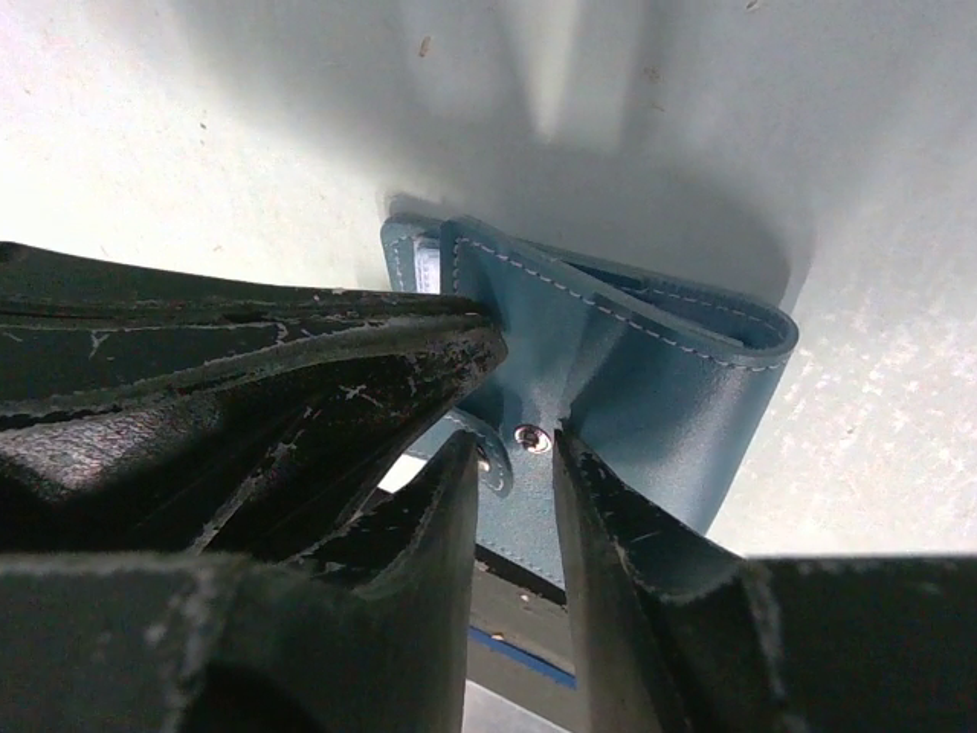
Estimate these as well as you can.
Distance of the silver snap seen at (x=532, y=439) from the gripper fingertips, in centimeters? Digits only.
0.3
